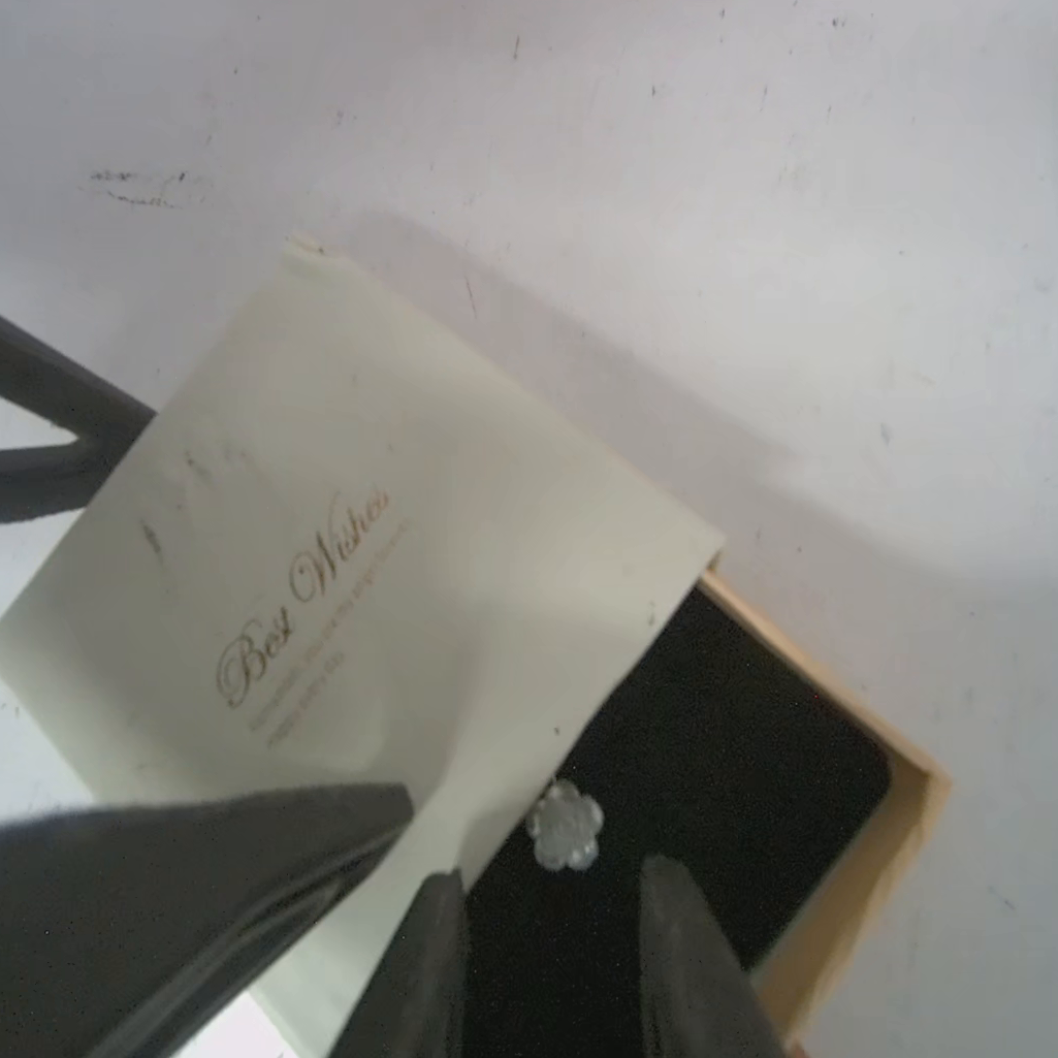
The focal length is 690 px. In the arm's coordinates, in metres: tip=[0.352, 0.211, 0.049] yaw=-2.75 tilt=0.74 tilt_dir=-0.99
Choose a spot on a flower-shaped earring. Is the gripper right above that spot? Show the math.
Flower-shaped earring: at (567, 827)
Going straight down, the gripper lands at: (534, 851)
Gap right in the picture ~ 0.005 m
Gap up in the picture ~ 0.004 m
Picture right, in the arm's axes = (cos(yaw), sin(yaw)) = (cos(-2.75), sin(-2.75)) = (-0.924, -0.382)
Picture up, in the arm's axes = (-sin(yaw), cos(yaw)) = (0.382, -0.924)
Move = gap right * picture right + gap up * picture up = 0.005 * (-0.924, -0.382) + 0.004 * (0.382, -0.924) = (-0.003, -0.006) m
New position = tip + move = (0.352, 0.211) + (-0.003, -0.006) = (0.349, 0.205) m
Length of the move = sqrt((-0.003)**2 + (-0.006)**2) = 0.007 m
Lined up (within 0.02 m)? 0.007 < 0.02, so yes
